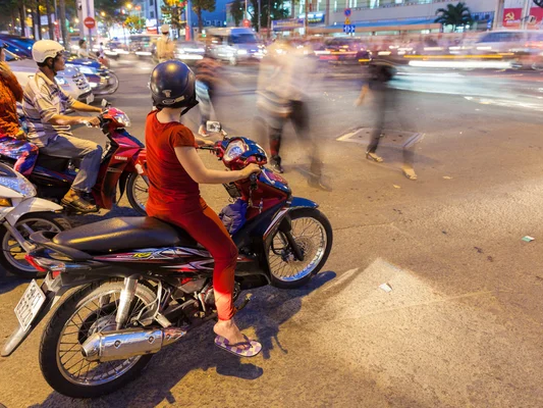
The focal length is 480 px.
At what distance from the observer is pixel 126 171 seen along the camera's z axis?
210 inches

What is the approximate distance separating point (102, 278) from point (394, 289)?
256 cm

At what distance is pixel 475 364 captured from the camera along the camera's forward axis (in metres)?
3.28

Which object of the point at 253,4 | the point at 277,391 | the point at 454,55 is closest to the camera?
the point at 277,391

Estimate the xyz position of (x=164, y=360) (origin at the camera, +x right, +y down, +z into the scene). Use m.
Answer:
(-0.73, 1.07, 3.27)

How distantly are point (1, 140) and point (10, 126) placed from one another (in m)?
0.16

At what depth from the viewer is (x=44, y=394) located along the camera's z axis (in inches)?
115

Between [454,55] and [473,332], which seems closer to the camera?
[473,332]

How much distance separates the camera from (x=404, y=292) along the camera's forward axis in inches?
165

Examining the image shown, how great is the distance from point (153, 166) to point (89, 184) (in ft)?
7.80

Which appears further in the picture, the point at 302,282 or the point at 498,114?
the point at 498,114

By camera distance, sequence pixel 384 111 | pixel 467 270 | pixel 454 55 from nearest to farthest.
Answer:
pixel 467 270, pixel 384 111, pixel 454 55

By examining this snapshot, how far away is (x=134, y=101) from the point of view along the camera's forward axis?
48.2ft

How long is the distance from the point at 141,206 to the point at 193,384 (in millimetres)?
3147

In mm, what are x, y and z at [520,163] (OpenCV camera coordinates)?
(4194, -680, 8263)

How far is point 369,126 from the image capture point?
36.3ft

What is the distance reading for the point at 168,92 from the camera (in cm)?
265

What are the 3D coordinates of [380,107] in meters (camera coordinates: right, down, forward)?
(1.77, -1.57, 7.90)

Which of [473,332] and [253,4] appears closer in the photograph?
[473,332]

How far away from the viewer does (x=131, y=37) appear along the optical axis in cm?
4628

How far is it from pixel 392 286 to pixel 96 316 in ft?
8.37

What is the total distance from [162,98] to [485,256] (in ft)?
12.2

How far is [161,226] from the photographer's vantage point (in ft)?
9.48
